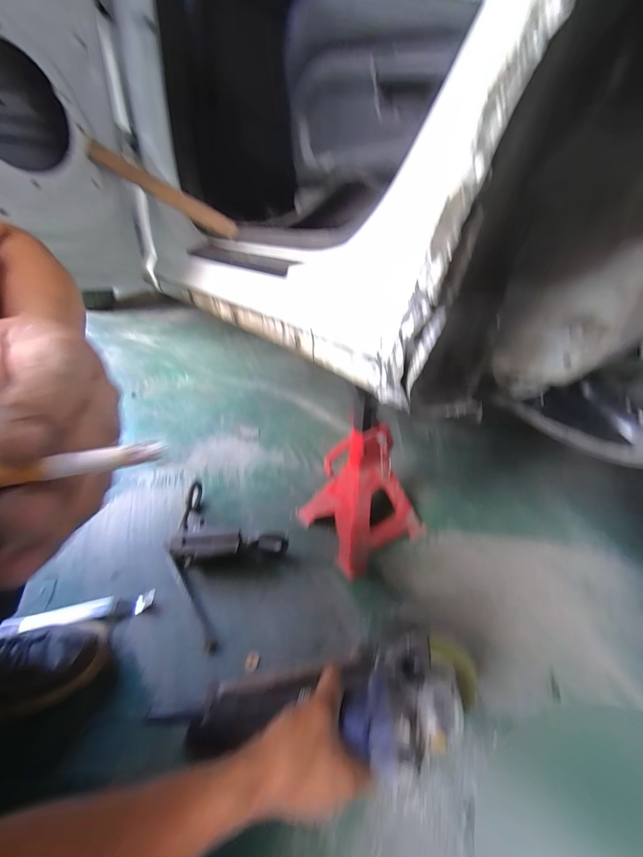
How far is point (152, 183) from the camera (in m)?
0.635
